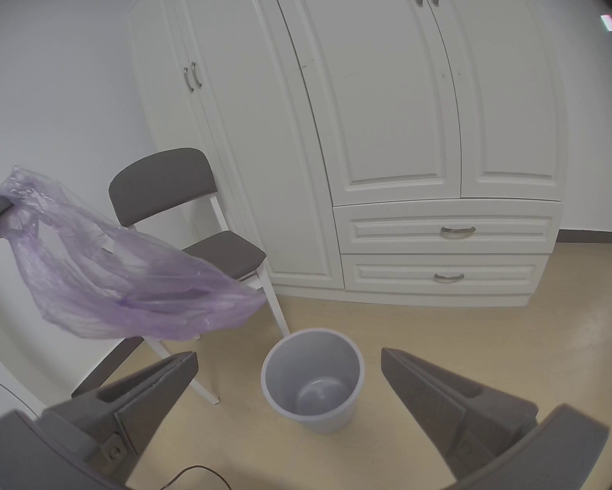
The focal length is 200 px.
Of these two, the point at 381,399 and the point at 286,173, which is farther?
the point at 286,173

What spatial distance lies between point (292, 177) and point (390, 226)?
35.9cm

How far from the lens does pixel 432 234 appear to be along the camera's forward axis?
58.6 centimetres

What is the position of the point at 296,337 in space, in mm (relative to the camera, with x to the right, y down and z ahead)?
(-20, 237, 480)

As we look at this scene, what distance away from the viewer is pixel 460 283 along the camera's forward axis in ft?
2.058

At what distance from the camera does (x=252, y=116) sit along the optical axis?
22.98 inches

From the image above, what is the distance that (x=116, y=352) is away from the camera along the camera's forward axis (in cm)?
66.3

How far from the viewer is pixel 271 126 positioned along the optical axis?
0.586m

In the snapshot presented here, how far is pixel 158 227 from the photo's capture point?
99.2cm

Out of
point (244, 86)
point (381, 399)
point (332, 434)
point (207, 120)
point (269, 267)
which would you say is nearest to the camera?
point (332, 434)

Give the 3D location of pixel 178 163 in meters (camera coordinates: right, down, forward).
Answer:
(-0.452, -0.299, 0.601)

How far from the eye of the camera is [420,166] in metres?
0.511

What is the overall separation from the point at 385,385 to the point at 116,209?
3.472 ft

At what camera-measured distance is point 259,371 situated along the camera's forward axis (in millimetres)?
629

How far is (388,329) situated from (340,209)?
47.9 cm

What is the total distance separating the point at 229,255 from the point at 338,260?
1.375 ft

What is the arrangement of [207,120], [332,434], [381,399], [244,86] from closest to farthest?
[332,434] < [381,399] < [244,86] < [207,120]

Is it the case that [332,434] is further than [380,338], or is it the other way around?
[380,338]

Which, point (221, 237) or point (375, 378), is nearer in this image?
point (375, 378)

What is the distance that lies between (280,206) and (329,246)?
23.8 cm

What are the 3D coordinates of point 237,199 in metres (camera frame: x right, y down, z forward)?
(-0.280, -0.189, 0.782)

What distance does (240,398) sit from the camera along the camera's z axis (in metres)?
0.538

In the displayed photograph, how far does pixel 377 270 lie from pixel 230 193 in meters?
0.660
